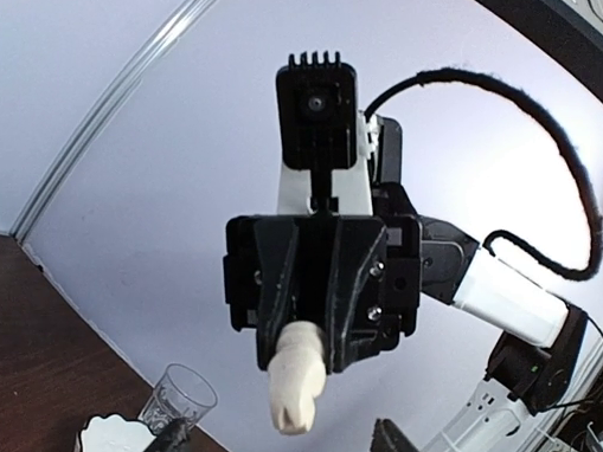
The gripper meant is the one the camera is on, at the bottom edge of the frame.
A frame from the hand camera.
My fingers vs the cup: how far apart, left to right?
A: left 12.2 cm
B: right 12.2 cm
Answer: A
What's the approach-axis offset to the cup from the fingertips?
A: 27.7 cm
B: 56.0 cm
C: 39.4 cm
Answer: A
